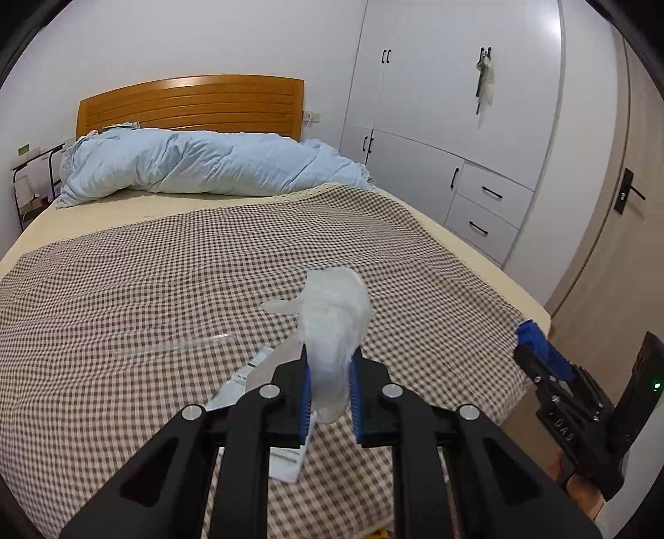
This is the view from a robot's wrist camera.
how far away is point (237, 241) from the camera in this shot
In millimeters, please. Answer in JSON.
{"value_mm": 584}
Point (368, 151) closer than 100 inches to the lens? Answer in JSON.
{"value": true}
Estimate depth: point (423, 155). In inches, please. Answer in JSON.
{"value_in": 53.1}
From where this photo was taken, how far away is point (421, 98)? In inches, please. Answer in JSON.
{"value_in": 47.5}
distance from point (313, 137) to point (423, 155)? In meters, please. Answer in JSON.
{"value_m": 1.012}
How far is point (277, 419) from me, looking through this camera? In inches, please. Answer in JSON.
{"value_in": 2.7}
